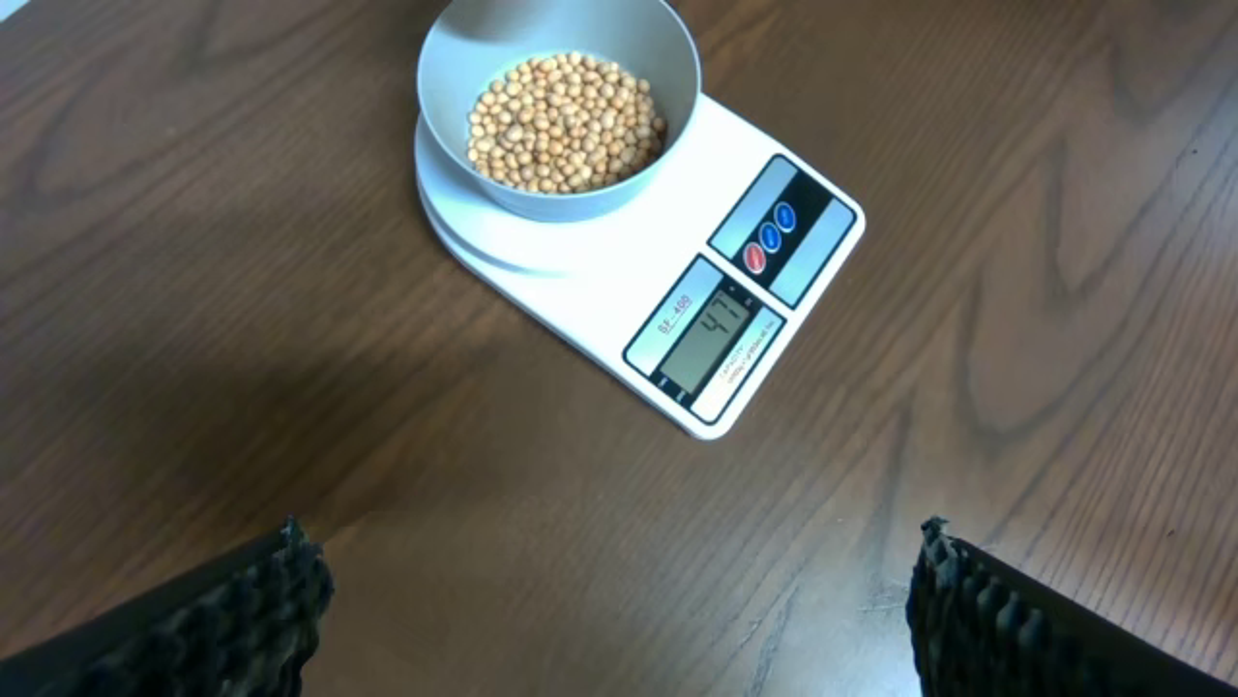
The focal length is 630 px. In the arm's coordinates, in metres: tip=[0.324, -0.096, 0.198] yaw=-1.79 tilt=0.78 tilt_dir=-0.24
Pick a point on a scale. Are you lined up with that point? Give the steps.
Scale: at (677, 283)
Where the gripper would land if lowered straight down: (607, 562)
Gap right in the picture ≈ 0.031 m
Gap up in the picture ≈ 0.130 m
Picture right, in the arm's axes = (cos(yaw), sin(yaw)) = (cos(-1.79), sin(-1.79)) = (-0.217, -0.976)
Picture up, in the arm's axes = (-sin(yaw), cos(yaw)) = (0.976, -0.217)
Move = gap right · picture right + gap up · picture up = 0.031 · (-0.217, -0.976) + 0.130 · (0.976, -0.217) = (0.120, -0.058) m
Target = tip + move = (0.324, -0.096) + (0.120, -0.058) = (0.444, -0.154) m
Distance to move = √(0.120² + (-0.058)²) = 0.133 m
Lined up (within 0.02 m)? 0.133 ≥ 0.02, so no
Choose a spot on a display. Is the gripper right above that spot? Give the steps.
Display: at (720, 322)
Where the gripper would land if lowered straight down: (607, 562)
Gap right in the picture ≈ 0.053 m
Gap up in the picture ≈ 0.112 m
Picture right, in the arm's axes = (cos(yaw), sin(yaw)) = (cos(-1.79), sin(-1.79)) = (-0.217, -0.976)
Picture up, in the arm's axes = (-sin(yaw), cos(yaw)) = (0.976, -0.217)
Move = gap right · picture right + gap up · picture up = 0.053 · (-0.217, -0.976) + 0.112 · (0.976, -0.217) = (0.098, -0.076) m
Target = tip + move = (0.324, -0.096) + (0.098, -0.076) = (0.422, -0.172) m
Distance to move = √(0.098² + (-0.076)²) = 0.124 m
Lined up (within 0.02 m)? 0.124 ≥ 0.02, so no
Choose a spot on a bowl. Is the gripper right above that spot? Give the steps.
Bowl: at (488, 35)
Where the gripper would land if lowered straight down: (607, 562)
Gap right in the picture ≈ -0.061 m
Gap up in the picture ≈ 0.233 m
Picture right, in the arm's axes = (cos(yaw), sin(yaw)) = (cos(-1.79), sin(-1.79)) = (-0.217, -0.976)
Picture up, in the arm's axes = (-sin(yaw), cos(yaw)) = (0.976, -0.217)
Move = gap right · picture right + gap up · picture up = -0.061 · (-0.217, -0.976) + 0.233 · (0.976, -0.217) = (0.241, 0.009) m
Target = tip + move = (0.324, -0.096) + (0.241, 0.009) = (0.565, -0.087) m
Distance to move = √(0.241² + 0.009²) = 0.241 m
Lined up (within 0.02 m)? 0.241 ≥ 0.02, so no
